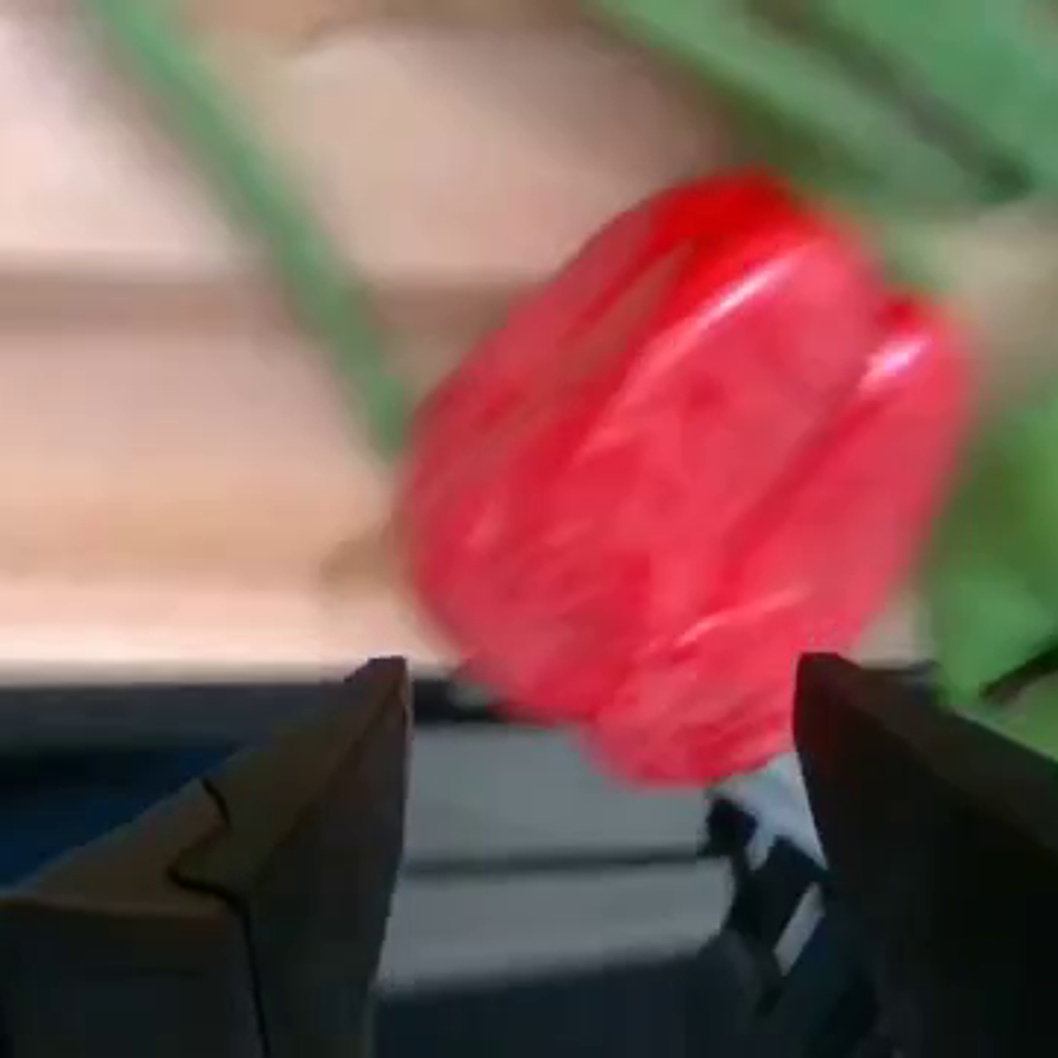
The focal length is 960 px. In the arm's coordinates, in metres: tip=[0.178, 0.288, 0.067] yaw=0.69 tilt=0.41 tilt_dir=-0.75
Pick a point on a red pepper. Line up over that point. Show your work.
Red pepper: at (680, 454)
Going straight down, the gripper lands at: (596, 529)
Error right in the image: about 0.010 m
Error up in the image: about 0.010 m
Image right, in the arm's axes = (cos(yaw), sin(yaw)) = (cos(0.69), sin(0.69)) = (0.771, 0.637)
Image up, in the arm's axes = (-sin(yaw), cos(yaw)) = (-0.637, 0.771)
Move = error right * image right + error up * image up = 0.010 * (0.771, 0.637) + 0.010 * (-0.637, 0.771) = (0.001, 0.014) m
Target = tip + move = (0.178, 0.288) + (0.001, 0.014) = (0.179, 0.302) m
Distance to move = sqrt(0.001^2 + 0.014^2) = 0.014 m
Lined up already (within 0.02 m)? 0.014 < 0.02, so yes
